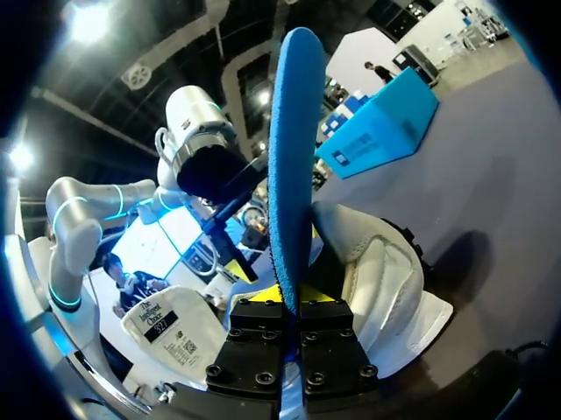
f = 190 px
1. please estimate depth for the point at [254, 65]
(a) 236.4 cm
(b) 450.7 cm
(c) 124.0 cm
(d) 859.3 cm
b
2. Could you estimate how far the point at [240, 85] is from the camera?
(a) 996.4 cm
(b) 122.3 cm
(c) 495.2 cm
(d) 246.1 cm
c
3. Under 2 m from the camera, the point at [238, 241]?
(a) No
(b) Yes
a
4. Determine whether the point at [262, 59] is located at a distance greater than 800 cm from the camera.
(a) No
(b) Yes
a
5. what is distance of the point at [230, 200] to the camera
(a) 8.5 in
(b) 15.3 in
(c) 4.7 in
a
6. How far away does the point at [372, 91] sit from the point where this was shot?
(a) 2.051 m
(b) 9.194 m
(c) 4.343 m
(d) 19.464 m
c
